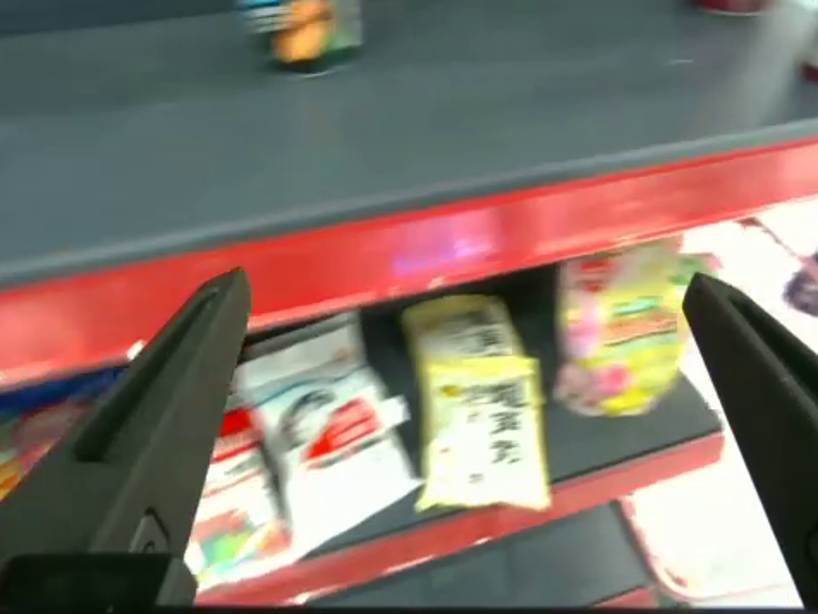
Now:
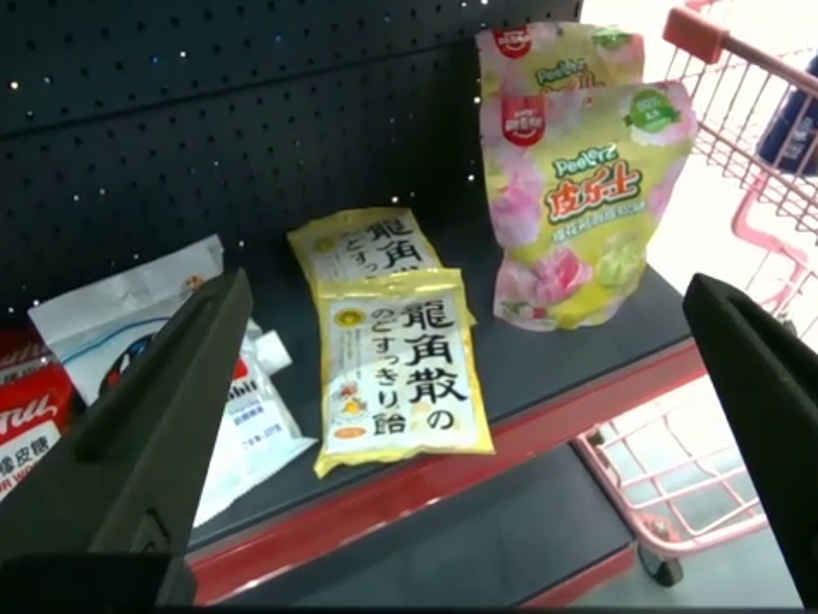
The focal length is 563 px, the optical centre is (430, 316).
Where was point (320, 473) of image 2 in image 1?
[422, 507]
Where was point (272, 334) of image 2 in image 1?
[395, 398]
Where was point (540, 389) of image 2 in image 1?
[586, 462]
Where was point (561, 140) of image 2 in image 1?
[620, 290]
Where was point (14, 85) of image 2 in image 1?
hidden
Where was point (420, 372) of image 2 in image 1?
[500, 440]
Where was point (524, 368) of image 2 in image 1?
[576, 444]
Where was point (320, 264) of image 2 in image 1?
[428, 341]
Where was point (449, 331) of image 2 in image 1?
[524, 409]
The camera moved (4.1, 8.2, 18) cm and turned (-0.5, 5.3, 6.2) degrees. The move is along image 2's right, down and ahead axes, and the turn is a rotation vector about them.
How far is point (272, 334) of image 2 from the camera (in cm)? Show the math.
In image 1: (395, 398)
Lens distortion: small
Corrected for the turn = (395, 398) rotated by (0.5, -5.3, -6.2) degrees = (351, 400)
Shift in x = 351 - 272 = 79 px
Pixels from centre = 351 - 430 = -79 px
Depth = (focal length · move right - pixels from centre · move ahead) / shift = (563 · 4.1 - (-79) · 18) / 79 = (2308.3 - (-1422)) / 79 = 3730.3 / 79 = 47.2 cm
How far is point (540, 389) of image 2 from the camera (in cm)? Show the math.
In image 1: (586, 462)
Lens distortion: small
Corrected for the turn = (586, 462) rotated by (0.5, -5.3, -6.2) degrees = (545, 439)
Shift in y = 439 - 389 = 50 px
Pixels from centre = 439 - 316 = 123 px
Depth = (focal length · move down - pixels from centre · move ahead) / shift = (563 · 8.2 - 123 · 18) / 50 = (4616.6 - 2214) / 50 = 2402.6 / 50 = 48.1 cm
